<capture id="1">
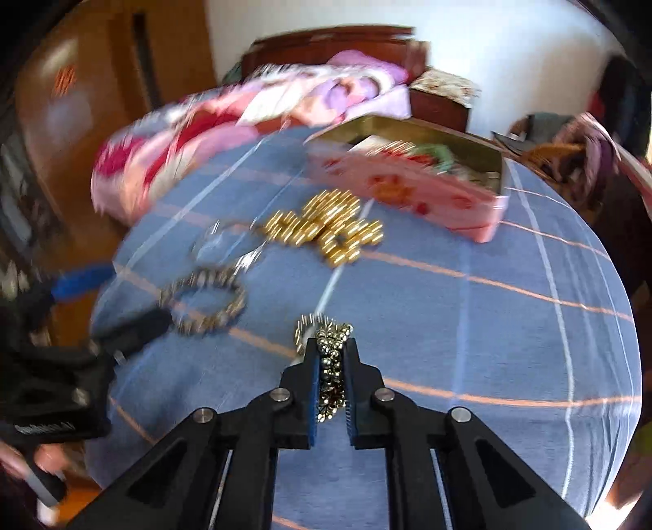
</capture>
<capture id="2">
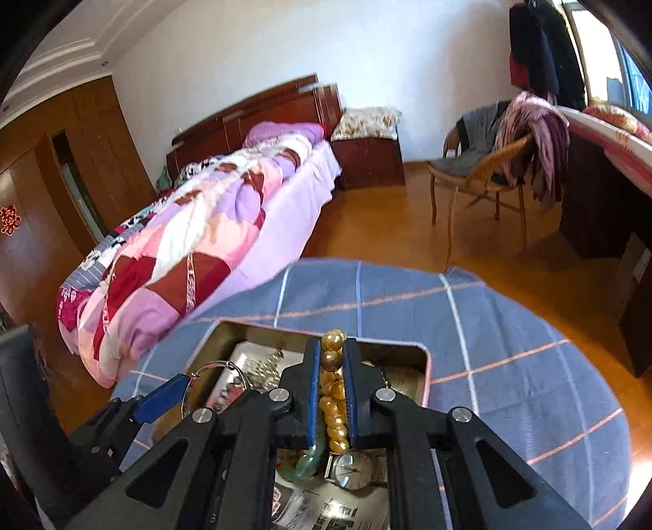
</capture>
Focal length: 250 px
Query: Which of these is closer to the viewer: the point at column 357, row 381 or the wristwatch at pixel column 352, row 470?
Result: The point at column 357, row 381.
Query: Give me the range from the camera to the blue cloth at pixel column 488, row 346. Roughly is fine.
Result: 17 cm.
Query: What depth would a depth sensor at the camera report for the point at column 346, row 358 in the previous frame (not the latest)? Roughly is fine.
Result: 10 cm.
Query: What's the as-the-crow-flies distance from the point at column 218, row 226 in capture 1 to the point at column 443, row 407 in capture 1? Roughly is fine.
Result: 23 cm.
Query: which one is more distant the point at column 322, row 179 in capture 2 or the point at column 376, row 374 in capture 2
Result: The point at column 322, row 179 in capture 2.
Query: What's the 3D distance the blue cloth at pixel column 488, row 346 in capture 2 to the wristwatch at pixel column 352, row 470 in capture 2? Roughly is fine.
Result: 14 cm.
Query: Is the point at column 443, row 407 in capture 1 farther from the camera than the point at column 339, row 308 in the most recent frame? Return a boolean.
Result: False
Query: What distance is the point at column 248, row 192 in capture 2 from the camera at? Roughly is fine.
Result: 84 cm.
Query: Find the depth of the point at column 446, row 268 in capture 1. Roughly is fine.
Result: 17 cm.
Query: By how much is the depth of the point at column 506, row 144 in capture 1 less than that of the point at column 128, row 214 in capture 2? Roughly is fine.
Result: 149 cm.
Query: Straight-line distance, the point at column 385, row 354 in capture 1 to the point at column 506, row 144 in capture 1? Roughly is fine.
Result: 126 cm.
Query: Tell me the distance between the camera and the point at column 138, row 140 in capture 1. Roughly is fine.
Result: 79 cm.
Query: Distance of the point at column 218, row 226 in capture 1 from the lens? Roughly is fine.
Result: 21 cm.
